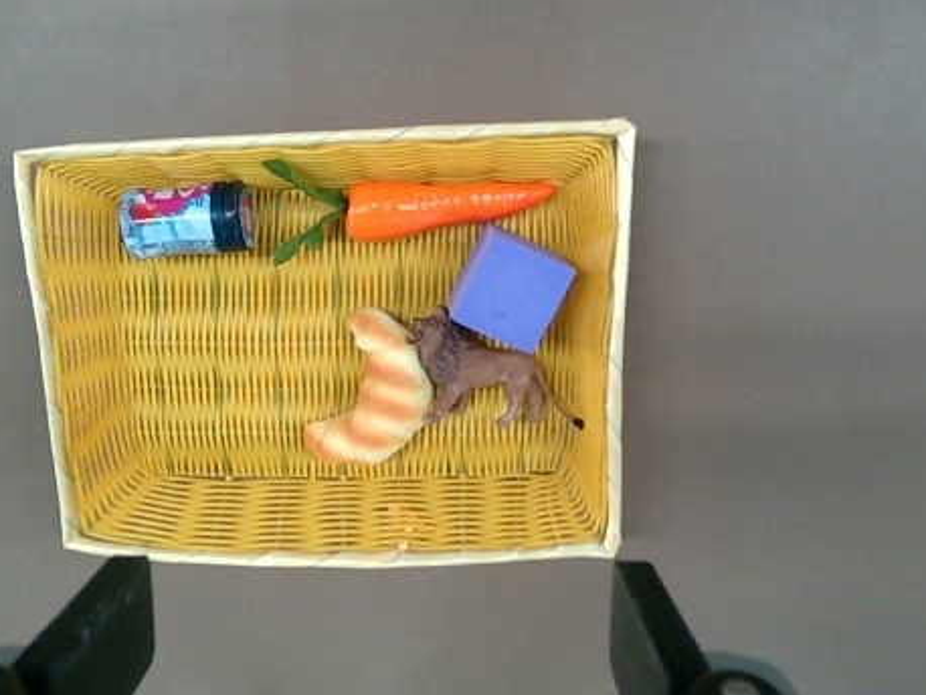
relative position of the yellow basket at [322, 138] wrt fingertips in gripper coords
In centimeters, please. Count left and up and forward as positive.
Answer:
5.9, 11.8, 33.3
